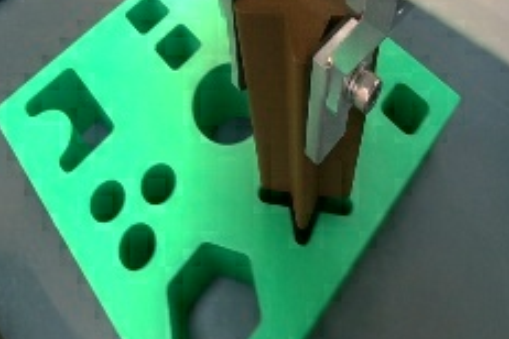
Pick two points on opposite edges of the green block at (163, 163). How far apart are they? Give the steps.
True size: about 24.0 cm
Edge pixels: (34, 77), (340, 281)
Size in the image = sqrt((340 - 34)^2 + (281 - 77)^2) = 368 px
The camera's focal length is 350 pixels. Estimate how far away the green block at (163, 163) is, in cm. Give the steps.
Depth = focal length * true size / size in the image = 350 * 24.0 / 368 = 22.8 cm
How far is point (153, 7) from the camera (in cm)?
28.5
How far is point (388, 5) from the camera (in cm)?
9.2
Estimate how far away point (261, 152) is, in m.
0.173
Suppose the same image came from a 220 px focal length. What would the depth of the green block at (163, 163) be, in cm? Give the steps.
Depth = focal length * true size / size in the image = 220 * 24.0 / 368 = 14.3 cm
